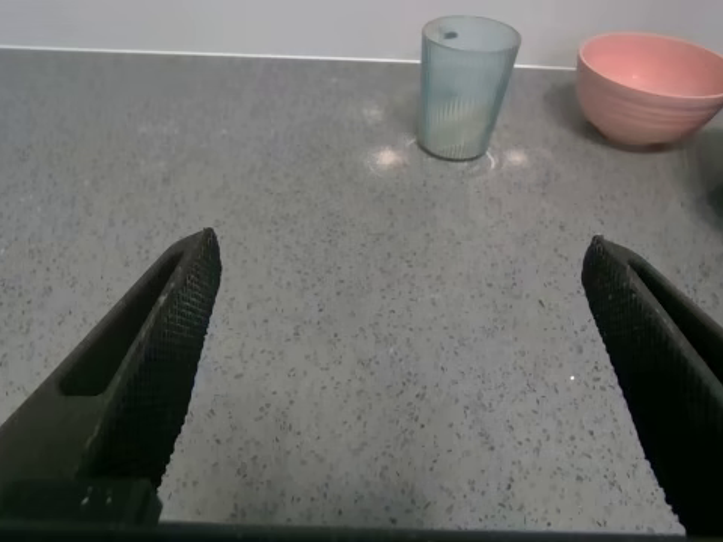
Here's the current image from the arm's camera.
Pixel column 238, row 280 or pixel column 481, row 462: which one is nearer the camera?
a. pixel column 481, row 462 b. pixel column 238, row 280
a
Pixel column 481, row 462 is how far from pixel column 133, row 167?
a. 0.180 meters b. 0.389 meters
b
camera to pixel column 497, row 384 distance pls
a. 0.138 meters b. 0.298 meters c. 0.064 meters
b
